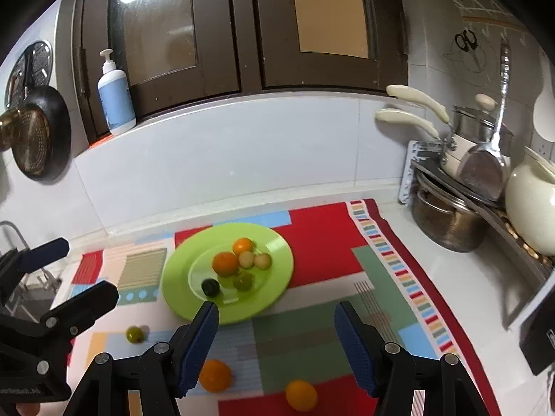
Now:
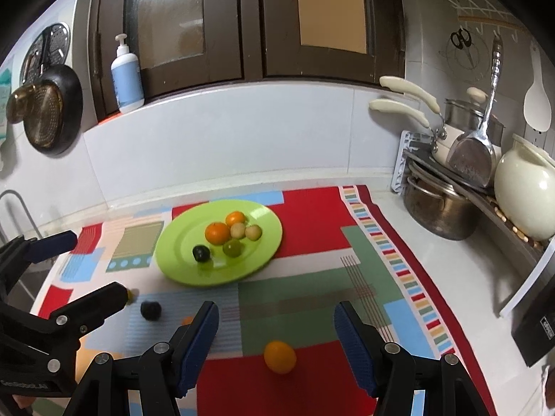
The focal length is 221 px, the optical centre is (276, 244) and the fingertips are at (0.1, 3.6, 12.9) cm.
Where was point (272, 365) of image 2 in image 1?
[294, 404]
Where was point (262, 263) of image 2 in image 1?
[275, 296]
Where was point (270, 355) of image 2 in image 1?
[292, 394]
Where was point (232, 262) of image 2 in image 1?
[244, 296]
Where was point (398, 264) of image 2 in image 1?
[411, 286]
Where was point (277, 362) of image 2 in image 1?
[299, 400]
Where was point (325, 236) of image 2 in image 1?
[336, 260]
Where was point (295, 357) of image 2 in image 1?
[316, 395]
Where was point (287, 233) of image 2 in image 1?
[298, 259]
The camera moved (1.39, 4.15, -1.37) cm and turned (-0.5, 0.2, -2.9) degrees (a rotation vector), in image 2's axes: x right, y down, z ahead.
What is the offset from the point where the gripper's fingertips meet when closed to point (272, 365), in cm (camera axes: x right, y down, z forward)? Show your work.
Same point in image 1: (294, 404)
Lens distortion: too large to triangulate
Estimated depth ≈ 19.4 cm
Right of the camera ≈ -0.4 cm
Down from the camera ≈ 11.9 cm
From the fingertips = (right, down, depth) - fingertips = (-0.4, 11.9, 19.4) - (0.1, 3.6, 12.9) = (-0.5, 8.3, 6.5) cm
Would closing now pinch that exact spot? no
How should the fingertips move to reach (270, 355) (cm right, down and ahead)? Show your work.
Same point in image 1: (292, 394)
Lens distortion: too large to triangulate
Estimated depth ≈ 19.9 cm
Right of the camera ≈ -0.6 cm
Down from the camera ≈ 11.0 cm
From the fingertips = (right, down, depth) - fingertips = (-0.6, 11.0, 19.9) - (0.1, 3.6, 12.9) = (-0.7, 7.4, 7.0) cm
Would closing now pinch that exact spot? no
